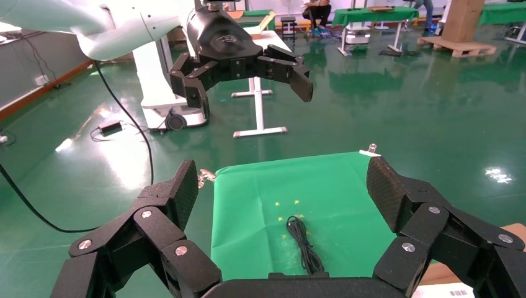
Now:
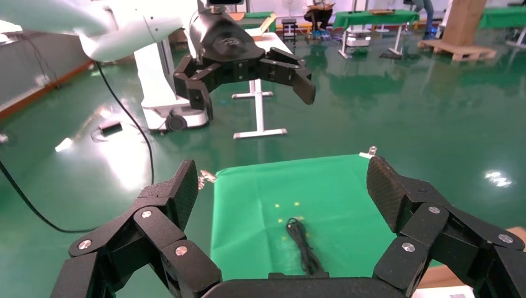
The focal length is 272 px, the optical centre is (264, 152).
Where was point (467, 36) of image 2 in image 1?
[467, 33]
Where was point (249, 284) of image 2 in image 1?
on the gripper
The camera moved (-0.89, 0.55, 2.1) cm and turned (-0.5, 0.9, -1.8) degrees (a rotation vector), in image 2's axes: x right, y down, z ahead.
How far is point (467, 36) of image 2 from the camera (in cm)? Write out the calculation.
Same point in image 1: (467, 33)
Lens distortion: small
With the camera's turn undone = (467, 33) rotated by (0.5, -0.9, 1.8) degrees = (465, 38)
Parallax in x = 465 − 467 = -2 px, too small to triangulate
Depth ≈ 221.9 cm
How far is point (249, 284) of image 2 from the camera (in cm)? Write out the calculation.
Same point in image 1: it moves with the camera, so can't triangulate
Depth ≈ 7.1 cm
